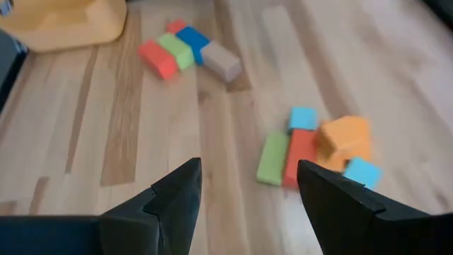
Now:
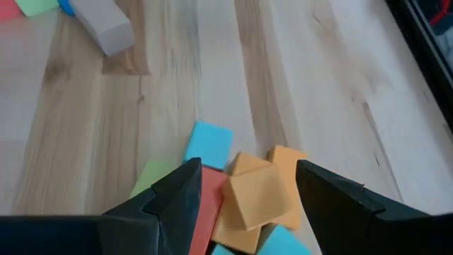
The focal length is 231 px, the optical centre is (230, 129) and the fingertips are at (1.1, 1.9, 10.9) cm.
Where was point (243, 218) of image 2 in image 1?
[334, 146]
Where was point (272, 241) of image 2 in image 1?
[353, 165]
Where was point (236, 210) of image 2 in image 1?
[328, 146]
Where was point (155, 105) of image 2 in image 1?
[260, 104]
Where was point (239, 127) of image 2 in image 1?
[316, 108]
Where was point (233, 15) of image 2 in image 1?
[297, 40]
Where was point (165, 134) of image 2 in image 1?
[271, 119]
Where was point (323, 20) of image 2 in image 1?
[364, 27]
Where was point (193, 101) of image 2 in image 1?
[283, 98]
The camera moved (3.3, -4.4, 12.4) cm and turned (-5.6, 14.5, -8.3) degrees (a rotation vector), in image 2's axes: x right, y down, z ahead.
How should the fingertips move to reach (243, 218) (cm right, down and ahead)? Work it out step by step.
Same point in image 1: (334, 146)
Lens distortion: small
Without the rotation = (334, 146) rotated by (5.6, -14.5, 8.3) degrees = (268, 133)
Shift in y = 133 - 218 = -85 px
Pixels from centre = 133 - 129 = 4 px
Depth = (focal length · move down - pixels from centre · move ahead) / shift = (231 · (-4.4) - 4 · 12.4) / (-85) = (-1016.4 - 49.6) / (-85) = -1066 / (-85) = 12.5 cm
Right of the camera = (x - centre x) · depth / focal length = (243 - 230) · 12.5 / 231 = 0.7 cm
Down from the camera = (y - centre y) · depth / focal length = (218 - 129) · 12.5 / 231 = 4.8 cm
Offset = (right, down, depth) - fingertips = (0.7, 4.8, 12.5) - (1.1, 1.9, 10.9) = (-0.4, 2.9, 1.6) cm
Would closing now pinch that exact spot? no
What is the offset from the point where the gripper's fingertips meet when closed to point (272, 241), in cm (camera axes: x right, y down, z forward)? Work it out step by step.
Same point in image 1: (353, 165)
Lens distortion: small
Without the rotation = (353, 165) rotated by (5.6, -14.5, 8.3) degrees = (281, 152)
Shift in y = 152 - 241 = -89 px
Pixels from centre = 152 - 129 = 23 px
Depth = (focal length · move down - pixels from centre · move ahead) / shift = (231 · (-4.4) - 23 · 12.4) / (-89) = (-1016.4 - 285.2) / (-89) = -1301.6 / (-89) = 14.6 cm
Right of the camera = (x - centre x) · depth / focal length = (272 - 230) · 14.6 / 231 = 2.7 cm
Down from the camera = (y - centre y) · depth / focal length = (241 - 129) · 14.6 / 231 = 7.1 cm
Offset = (right, down, depth) - fingertips = (2.7, 7.1, 14.6) - (1.1, 1.9, 10.9) = (1.6, 5.2, 3.7) cm
Would closing now pinch that exact spot? no
